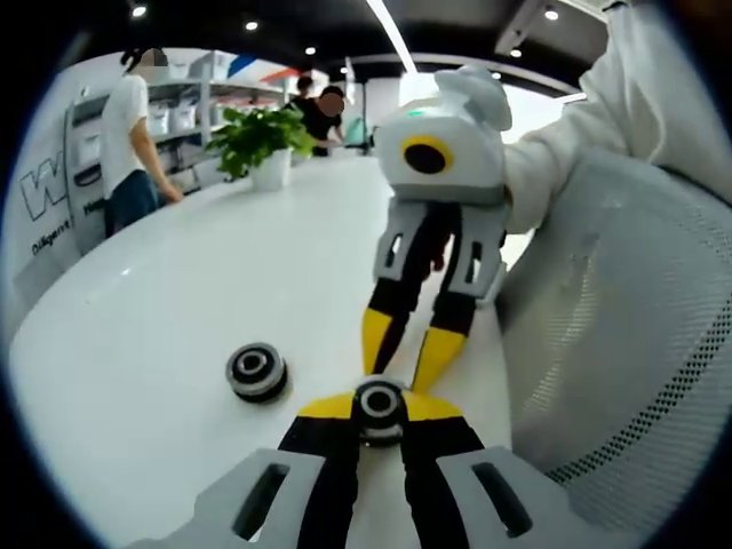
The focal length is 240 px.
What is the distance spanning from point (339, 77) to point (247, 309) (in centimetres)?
548.8

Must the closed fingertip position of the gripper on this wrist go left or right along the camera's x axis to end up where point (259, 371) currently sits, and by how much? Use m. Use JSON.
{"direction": "left", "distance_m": 0.074}

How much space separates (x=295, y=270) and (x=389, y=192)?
417mm

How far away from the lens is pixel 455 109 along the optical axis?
0.093 metres

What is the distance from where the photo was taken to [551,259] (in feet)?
0.610

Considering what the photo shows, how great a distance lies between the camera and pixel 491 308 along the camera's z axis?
0.216 m

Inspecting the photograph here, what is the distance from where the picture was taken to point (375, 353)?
14.5 cm

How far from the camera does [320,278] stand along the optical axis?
0.257 meters

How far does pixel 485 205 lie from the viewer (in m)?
0.137

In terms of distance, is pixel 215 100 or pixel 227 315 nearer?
pixel 227 315

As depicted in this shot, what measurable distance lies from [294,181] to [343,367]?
809 millimetres

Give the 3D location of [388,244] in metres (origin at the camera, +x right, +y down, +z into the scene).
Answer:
(0.010, -0.025, 0.164)

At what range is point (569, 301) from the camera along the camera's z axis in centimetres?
15.4

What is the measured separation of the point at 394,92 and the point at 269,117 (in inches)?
187.10

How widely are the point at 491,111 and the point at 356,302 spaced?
7.35 inches

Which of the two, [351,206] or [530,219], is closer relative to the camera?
[530,219]

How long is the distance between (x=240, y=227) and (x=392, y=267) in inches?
14.86

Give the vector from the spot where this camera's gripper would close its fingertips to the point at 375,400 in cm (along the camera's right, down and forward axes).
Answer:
(-0.2, 0.9, 0.8)

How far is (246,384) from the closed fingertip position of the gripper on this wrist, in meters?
0.081

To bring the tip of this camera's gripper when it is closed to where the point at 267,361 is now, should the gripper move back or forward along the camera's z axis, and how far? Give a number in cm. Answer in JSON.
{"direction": "forward", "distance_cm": 2.3}

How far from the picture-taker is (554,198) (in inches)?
7.65

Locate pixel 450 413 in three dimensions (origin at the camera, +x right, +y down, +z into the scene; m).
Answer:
(0.029, 0.051, 0.079)

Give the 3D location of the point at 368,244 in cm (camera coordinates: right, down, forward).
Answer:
(-0.7, -4.9, 33.1)

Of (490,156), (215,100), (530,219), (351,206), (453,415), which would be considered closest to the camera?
(453,415)

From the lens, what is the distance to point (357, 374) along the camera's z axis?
6.17 inches

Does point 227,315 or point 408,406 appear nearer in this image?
point 408,406

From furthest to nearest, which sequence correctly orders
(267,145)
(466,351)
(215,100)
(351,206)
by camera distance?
(215,100) > (267,145) > (351,206) > (466,351)
